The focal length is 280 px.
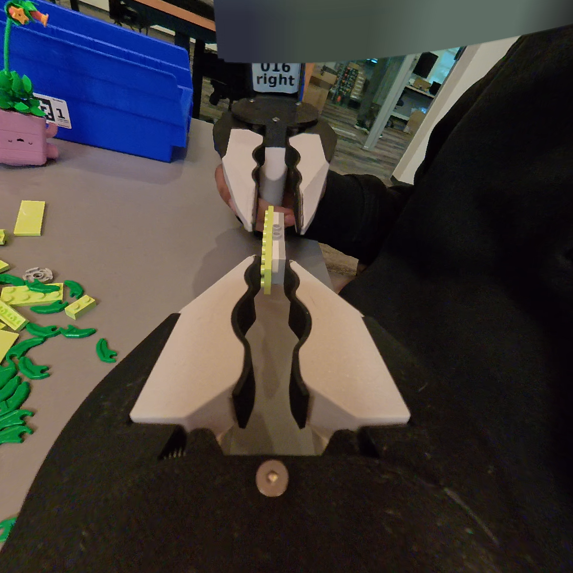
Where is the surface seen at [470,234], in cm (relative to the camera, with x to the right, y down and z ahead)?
(14.0, -3.9, 21.8)

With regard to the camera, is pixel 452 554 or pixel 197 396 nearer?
pixel 452 554

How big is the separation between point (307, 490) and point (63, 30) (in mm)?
623

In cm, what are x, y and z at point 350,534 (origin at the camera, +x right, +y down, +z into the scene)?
(1.0, 3.9, 4.3)

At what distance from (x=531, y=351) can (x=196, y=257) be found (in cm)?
25.4

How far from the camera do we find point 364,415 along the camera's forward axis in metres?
0.065

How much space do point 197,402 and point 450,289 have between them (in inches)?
8.44

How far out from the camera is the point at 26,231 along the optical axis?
0.704ft

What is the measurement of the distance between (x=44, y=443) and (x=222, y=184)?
21.4 centimetres

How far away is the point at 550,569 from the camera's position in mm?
133

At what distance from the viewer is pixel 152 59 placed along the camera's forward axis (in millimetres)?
432

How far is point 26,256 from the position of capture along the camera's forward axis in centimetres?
20.1

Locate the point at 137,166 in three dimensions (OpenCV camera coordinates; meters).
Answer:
(-0.187, -0.149, 0.343)

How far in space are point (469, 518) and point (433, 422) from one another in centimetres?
2.0

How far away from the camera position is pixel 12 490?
116 millimetres

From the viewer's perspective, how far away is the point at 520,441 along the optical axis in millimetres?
153

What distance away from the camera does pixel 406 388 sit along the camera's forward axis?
0.235ft

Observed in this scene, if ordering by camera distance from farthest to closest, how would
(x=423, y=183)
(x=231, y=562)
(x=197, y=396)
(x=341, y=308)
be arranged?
(x=423, y=183)
(x=341, y=308)
(x=197, y=396)
(x=231, y=562)

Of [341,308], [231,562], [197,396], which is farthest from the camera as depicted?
[341,308]

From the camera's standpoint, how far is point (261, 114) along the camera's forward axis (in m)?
0.223

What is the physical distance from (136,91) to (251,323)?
1.131ft

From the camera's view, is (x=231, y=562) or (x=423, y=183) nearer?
(x=231, y=562)

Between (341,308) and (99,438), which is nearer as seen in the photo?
(99,438)
